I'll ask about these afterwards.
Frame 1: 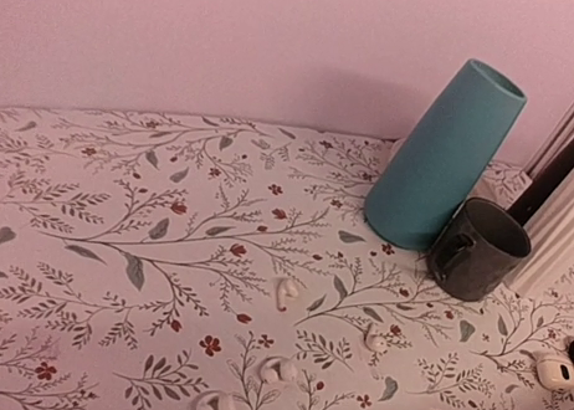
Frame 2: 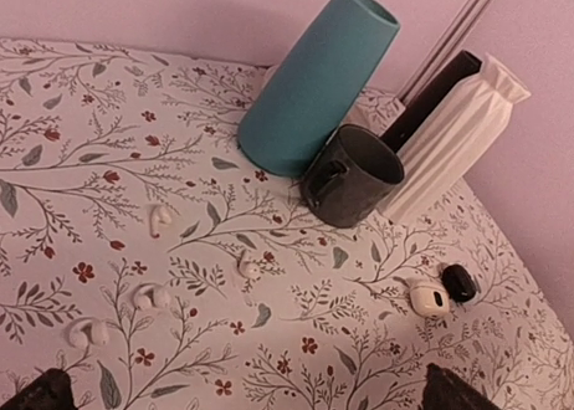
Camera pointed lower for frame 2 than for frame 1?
Yes
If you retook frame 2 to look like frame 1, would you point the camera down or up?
Up
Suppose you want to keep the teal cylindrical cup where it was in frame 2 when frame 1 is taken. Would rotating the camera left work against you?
Yes
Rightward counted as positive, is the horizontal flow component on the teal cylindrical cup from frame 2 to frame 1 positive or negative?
Positive
